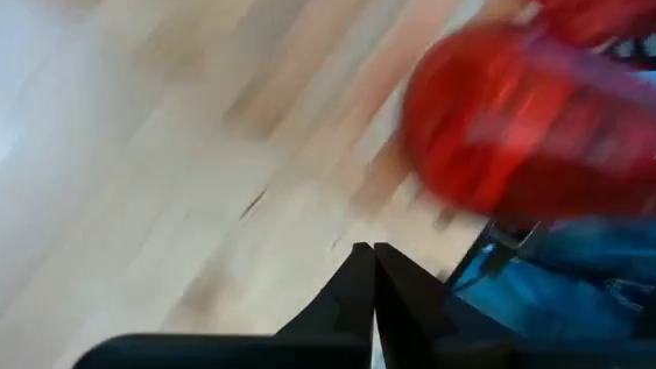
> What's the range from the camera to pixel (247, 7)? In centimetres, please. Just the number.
26.5
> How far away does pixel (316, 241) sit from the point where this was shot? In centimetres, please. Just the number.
34.0
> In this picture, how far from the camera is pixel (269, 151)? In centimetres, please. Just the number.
30.0
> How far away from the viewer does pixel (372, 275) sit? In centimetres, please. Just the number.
8.2
